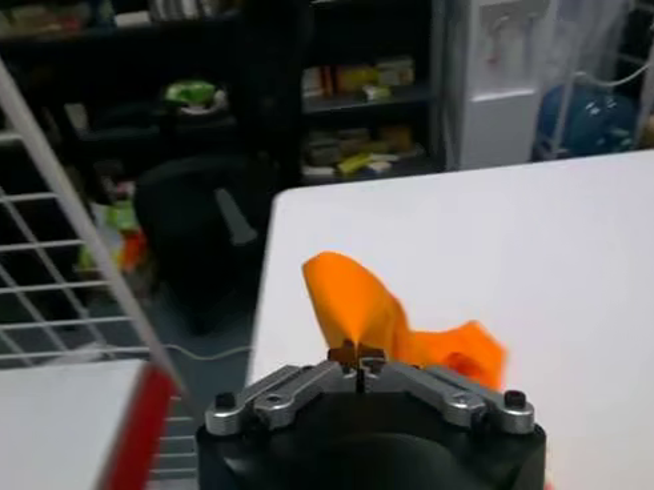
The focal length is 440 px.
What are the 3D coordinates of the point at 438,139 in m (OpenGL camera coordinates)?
(0.515, 0.486, -2.005)

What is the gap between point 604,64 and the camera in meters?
1.901

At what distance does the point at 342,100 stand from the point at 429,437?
1.740 meters

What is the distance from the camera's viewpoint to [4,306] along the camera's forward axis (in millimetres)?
1529

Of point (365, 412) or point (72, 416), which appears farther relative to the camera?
point (72, 416)

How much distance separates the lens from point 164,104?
1.426 m

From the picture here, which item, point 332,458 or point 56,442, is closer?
point 332,458

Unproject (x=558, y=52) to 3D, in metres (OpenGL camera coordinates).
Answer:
(1.021, 0.846, -1.899)

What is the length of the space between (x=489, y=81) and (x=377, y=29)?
0.498 meters

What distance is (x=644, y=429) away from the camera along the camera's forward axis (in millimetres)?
338

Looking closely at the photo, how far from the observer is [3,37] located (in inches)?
63.16

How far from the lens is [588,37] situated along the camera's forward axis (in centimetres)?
185.7

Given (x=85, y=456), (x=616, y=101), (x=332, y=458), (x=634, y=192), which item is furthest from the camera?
(x=616, y=101)

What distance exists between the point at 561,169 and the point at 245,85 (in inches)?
41.94

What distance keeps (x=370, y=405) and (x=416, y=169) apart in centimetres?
182.6

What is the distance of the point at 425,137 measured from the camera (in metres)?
2.072

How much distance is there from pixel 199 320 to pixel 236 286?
0.176 m

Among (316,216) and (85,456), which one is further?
(316,216)

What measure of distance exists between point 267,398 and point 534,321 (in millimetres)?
349

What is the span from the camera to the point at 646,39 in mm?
1685

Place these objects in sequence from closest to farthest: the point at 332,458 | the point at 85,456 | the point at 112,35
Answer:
1. the point at 332,458
2. the point at 85,456
3. the point at 112,35

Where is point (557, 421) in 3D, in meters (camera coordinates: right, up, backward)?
(0.189, -0.145, -0.352)

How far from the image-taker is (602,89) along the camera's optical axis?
5.727ft
